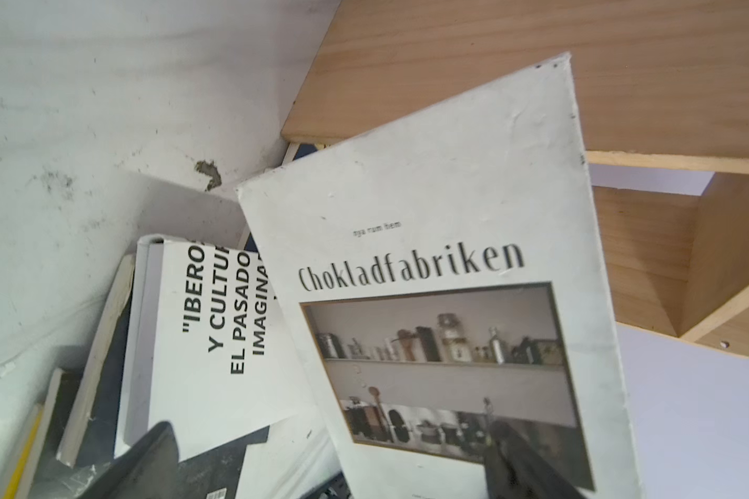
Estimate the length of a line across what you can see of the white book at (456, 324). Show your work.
True size ≈ 17.3 cm
Endpoints: (299, 352), (609, 298)
Size in the image = √((609 − 299)² + (352 − 298)²) = 315 px
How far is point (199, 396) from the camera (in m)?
0.28
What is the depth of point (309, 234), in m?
0.21
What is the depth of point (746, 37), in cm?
20.3
